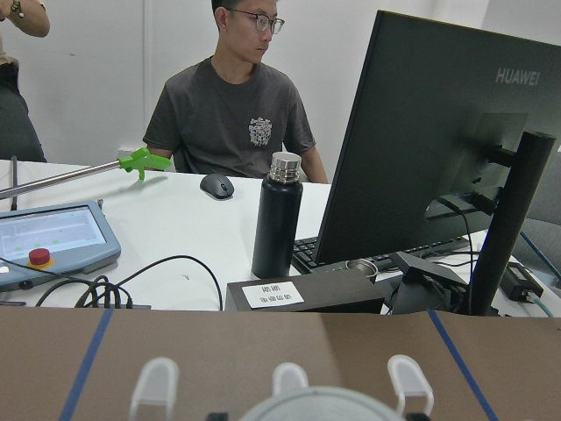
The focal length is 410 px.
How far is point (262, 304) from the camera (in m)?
0.562
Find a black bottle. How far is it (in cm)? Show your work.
Position in the image: (281, 186)
Opposite edges: (259, 213), (297, 218)
Apparent span = √((297 − 259)² + (218 − 213)²) = 38 px
True span ≈ 6.5 cm
Distance = focal length × true span ÷ apparent span = 410 × 6.5 ÷ 38 = 70.1 cm
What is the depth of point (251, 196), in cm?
104.1
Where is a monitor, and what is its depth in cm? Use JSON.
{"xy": [449, 96], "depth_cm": 50.1}
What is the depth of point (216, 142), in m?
1.342
